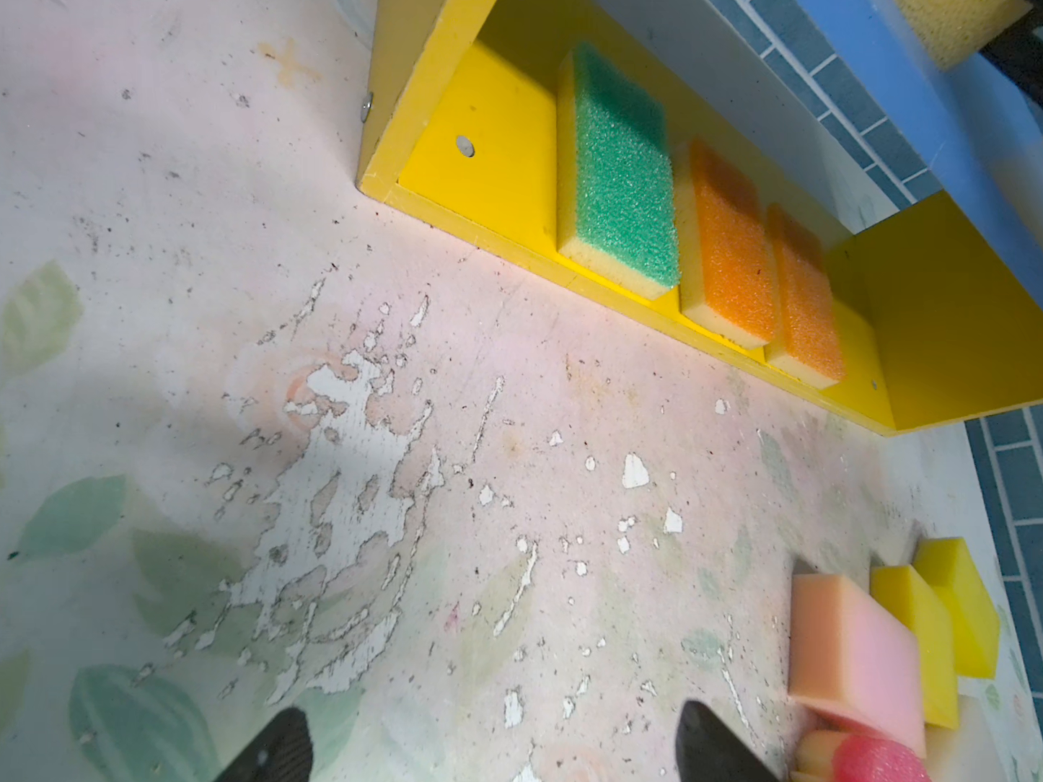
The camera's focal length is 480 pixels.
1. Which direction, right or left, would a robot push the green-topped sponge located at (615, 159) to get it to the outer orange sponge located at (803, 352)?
Right.
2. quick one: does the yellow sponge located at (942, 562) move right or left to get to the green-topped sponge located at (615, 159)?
Left.
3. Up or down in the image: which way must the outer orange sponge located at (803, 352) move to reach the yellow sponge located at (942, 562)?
Down.
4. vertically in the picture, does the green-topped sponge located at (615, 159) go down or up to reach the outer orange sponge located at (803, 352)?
Down.
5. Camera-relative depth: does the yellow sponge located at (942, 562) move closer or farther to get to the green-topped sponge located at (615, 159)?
Closer.
